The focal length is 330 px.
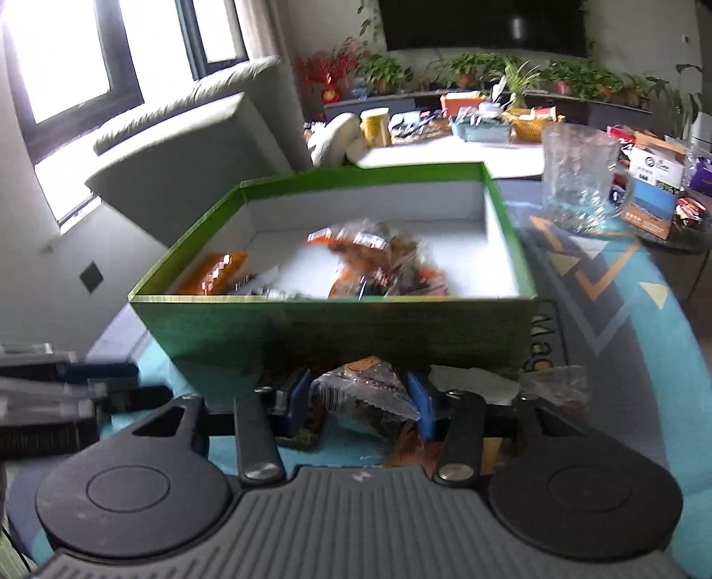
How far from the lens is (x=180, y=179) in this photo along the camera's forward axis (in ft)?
2.07

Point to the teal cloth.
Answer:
(623,339)

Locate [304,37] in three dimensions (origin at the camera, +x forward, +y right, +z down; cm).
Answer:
(192.7, -41.9, -196.9)

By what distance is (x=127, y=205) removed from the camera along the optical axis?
71.1 cm

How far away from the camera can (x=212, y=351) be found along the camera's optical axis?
219mm

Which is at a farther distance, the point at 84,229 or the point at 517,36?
the point at 517,36

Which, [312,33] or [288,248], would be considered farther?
[312,33]

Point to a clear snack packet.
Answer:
(365, 392)

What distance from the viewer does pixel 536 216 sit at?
0.32 meters

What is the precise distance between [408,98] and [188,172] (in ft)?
6.28

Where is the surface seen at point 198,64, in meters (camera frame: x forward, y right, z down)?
(1.396, -0.930, -1.339)

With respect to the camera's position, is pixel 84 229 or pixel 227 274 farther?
pixel 84 229

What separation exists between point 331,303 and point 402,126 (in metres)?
1.00

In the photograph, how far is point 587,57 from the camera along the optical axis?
5.059 feet

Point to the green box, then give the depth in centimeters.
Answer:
(338, 328), 17.4 centimeters

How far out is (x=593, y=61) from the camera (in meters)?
1.53

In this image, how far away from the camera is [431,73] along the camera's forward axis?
1995 mm

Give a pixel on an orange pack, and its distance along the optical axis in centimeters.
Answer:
(214,279), 25.7 centimeters

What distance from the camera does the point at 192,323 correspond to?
201 millimetres

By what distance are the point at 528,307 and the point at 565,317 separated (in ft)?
0.32

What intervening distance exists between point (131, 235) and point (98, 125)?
512 mm
